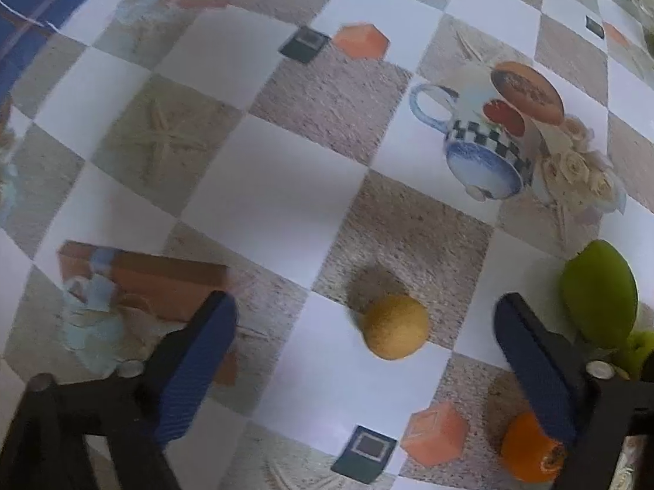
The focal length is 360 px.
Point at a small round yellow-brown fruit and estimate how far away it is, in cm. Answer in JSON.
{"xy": [397, 319], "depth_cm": 12.4}
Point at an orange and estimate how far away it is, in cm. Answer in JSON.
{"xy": [530, 456], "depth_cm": 10.4}
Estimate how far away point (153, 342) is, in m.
0.12
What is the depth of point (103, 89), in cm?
16.0
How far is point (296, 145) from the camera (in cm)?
16.4
